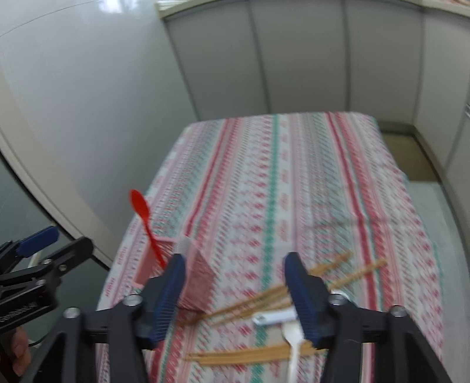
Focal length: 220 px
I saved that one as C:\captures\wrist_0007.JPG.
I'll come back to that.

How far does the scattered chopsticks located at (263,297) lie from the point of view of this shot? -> approx. 11.7 in
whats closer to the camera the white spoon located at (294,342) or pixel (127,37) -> the white spoon located at (294,342)
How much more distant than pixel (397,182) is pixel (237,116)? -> approx. 29.2 in
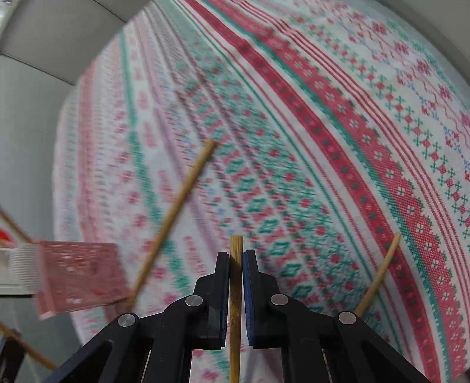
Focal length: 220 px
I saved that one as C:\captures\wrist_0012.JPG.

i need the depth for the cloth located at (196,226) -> approx. 7.2 in
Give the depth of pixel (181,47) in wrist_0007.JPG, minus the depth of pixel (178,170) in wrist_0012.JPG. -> 25.3 in
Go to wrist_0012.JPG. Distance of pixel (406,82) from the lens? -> approx. 4.7 in
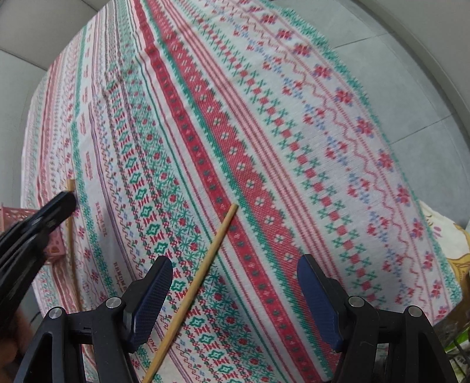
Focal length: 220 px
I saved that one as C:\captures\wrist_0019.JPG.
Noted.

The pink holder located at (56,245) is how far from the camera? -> approx. 9.0 in
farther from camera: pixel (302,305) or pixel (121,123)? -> pixel (121,123)
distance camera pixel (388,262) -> approx. 4.9 in
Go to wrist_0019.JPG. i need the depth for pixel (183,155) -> approx. 7.1 in
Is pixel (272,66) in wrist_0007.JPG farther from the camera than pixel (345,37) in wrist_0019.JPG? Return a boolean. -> true
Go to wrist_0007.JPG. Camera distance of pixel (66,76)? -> approx. 15.5 in
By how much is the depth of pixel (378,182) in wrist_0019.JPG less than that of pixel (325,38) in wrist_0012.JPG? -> 0.8 in
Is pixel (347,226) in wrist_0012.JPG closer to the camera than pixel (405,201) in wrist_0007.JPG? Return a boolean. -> true
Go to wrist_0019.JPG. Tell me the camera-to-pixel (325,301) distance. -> approx. 2.5 in
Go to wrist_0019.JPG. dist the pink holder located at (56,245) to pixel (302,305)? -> approx. 12.3 in
